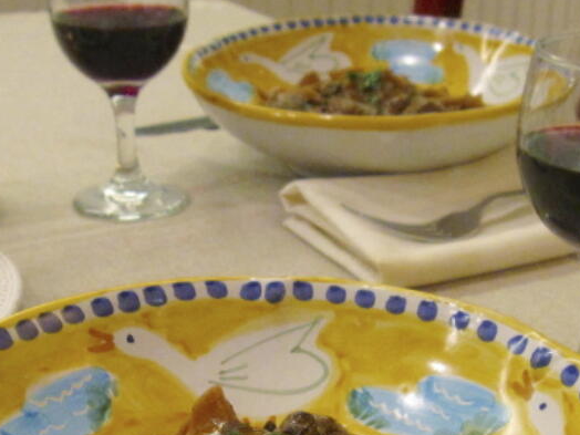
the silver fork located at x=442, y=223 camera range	24.1 in
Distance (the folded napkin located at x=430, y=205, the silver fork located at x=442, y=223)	0.8 in
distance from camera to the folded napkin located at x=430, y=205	24.8 in
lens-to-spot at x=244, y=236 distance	25.2 in
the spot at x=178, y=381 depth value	18.7 in
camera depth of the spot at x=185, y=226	25.7 in
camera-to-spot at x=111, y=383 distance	18.5 in
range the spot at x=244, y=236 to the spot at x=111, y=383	7.6 in
